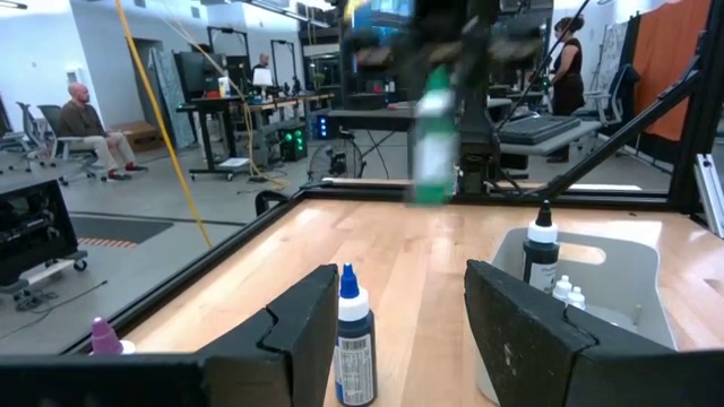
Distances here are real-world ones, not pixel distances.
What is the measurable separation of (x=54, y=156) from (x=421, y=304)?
5.522 meters

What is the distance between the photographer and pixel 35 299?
6.897ft

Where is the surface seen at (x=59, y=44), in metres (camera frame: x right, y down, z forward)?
(-3.774, -2.014, 4.475)

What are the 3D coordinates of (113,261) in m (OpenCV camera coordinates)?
(-1.744, 0.376, 2.517)

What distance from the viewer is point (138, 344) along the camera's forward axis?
0.380m

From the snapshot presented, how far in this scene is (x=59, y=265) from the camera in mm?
2374

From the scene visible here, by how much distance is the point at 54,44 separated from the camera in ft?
14.642

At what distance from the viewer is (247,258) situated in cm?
56.4

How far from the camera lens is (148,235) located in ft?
9.621

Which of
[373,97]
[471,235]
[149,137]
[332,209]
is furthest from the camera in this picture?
[149,137]

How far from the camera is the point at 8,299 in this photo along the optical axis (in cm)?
211.9

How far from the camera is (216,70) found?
166.99 inches

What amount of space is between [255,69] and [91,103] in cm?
221.3

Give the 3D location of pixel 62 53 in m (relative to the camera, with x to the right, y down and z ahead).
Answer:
(-3.758, -1.915, 4.504)

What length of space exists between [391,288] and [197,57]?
179.94 inches

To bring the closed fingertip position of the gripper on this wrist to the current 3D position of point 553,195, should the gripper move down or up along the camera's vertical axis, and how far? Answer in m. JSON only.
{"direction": "up", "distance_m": 0.044}

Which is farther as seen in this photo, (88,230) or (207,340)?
(88,230)

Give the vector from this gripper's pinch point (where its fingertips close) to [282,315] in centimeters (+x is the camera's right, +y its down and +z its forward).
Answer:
(-2.6, 0.2, -3.9)

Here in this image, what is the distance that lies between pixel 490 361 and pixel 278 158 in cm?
484.7

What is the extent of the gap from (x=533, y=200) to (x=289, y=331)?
2.418ft

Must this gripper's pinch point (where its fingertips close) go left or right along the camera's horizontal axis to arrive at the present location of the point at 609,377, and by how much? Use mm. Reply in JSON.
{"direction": "right", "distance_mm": 25}

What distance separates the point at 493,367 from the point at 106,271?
289.0 cm

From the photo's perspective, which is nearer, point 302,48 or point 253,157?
point 253,157

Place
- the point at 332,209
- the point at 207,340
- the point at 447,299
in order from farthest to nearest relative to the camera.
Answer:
1. the point at 332,209
2. the point at 447,299
3. the point at 207,340

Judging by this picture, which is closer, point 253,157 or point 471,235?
point 471,235

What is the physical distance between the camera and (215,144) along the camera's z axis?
486.0cm

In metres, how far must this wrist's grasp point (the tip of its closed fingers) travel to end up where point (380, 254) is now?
0.449
